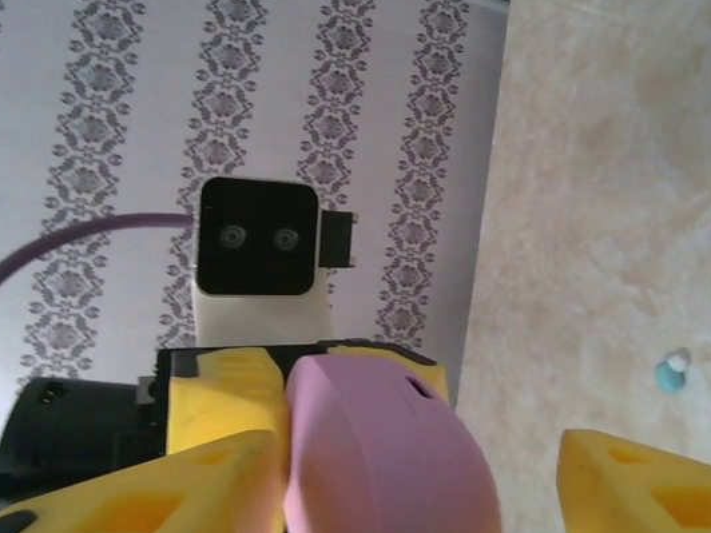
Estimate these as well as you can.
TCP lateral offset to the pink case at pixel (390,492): left: 0.004 metres
